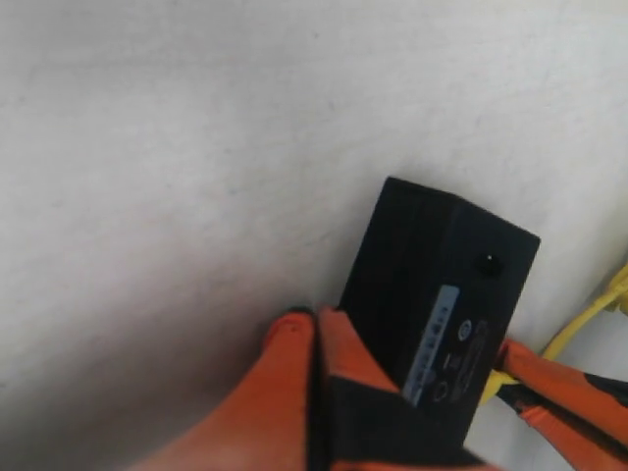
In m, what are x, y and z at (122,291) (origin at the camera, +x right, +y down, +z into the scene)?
(-0.037, 0.015, 0.094)

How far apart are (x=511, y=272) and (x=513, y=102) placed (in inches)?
2.43

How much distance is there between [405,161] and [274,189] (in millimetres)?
47

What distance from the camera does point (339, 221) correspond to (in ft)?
0.42

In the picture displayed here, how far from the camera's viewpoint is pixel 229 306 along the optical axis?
0.11m

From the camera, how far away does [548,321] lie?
250mm

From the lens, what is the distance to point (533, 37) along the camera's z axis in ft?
0.54

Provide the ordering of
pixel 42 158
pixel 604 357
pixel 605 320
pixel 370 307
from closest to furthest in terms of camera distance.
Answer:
pixel 42 158 → pixel 370 307 → pixel 605 320 → pixel 604 357

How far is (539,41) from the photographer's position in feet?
0.55

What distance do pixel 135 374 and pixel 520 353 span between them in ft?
0.50

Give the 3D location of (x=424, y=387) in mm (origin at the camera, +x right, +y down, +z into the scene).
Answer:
(29, 45, 126)

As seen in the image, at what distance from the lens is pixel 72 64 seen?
3.07 inches

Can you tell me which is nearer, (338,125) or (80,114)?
(80,114)

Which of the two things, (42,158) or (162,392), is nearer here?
(42,158)

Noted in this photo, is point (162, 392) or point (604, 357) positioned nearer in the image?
point (162, 392)

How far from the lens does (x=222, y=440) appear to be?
0.06m

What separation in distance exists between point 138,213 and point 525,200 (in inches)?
6.20

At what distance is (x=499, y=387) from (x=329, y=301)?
0.10 m

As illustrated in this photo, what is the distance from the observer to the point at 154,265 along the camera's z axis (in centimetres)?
9.7

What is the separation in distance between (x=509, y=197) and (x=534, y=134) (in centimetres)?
2.5

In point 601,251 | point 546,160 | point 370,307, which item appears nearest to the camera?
point 370,307

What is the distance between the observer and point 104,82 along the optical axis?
0.268 ft

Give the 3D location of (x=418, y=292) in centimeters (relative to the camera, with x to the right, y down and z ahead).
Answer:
(2.6, 2.0, 12.0)
